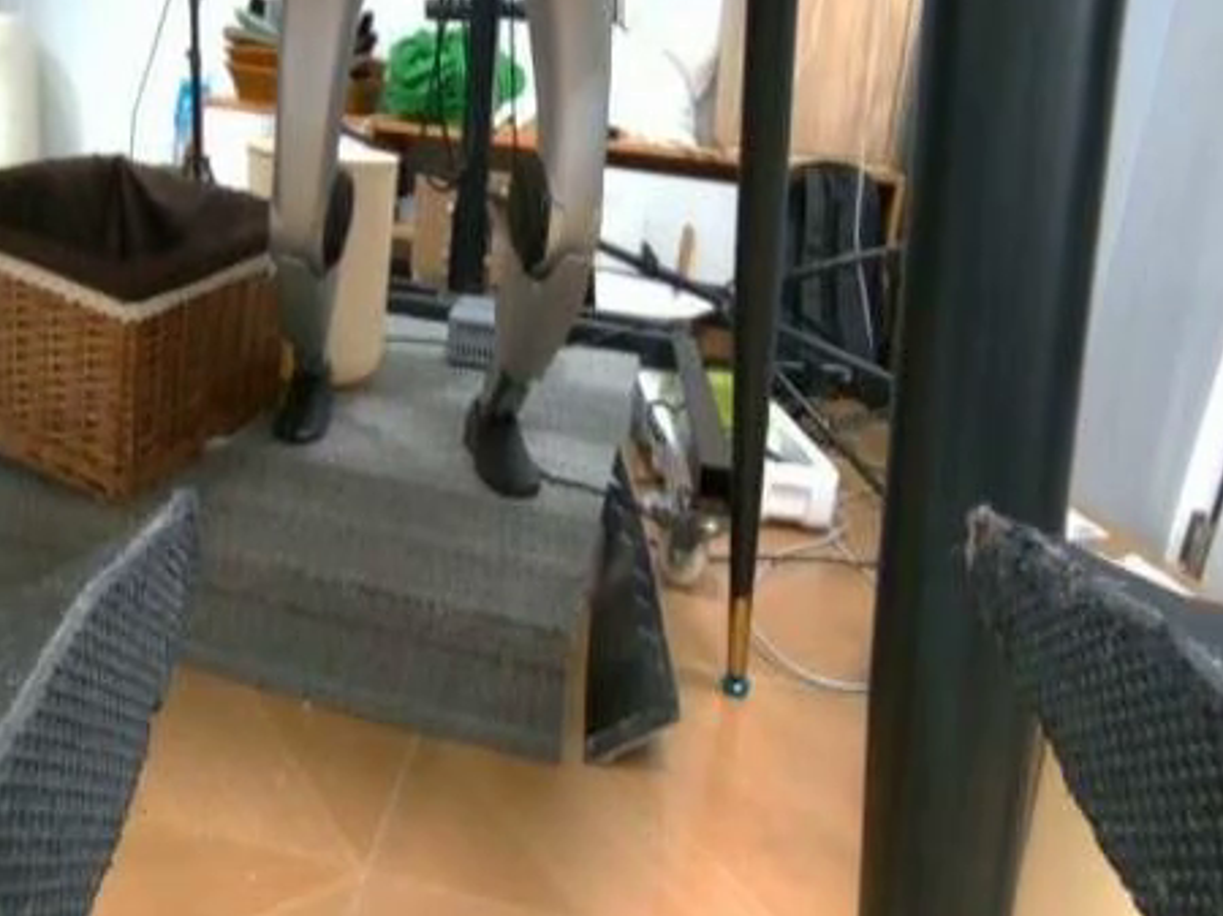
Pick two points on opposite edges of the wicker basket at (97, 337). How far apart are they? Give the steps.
Actual size ≈ 43.0 cm
Opposite edges: (71, 162), (122, 495)
Size in the image = √((122 - 71)² + (495 - 162)²) = 337 px
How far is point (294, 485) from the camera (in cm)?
107.3
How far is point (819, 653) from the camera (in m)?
1.09
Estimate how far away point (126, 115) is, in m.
2.60
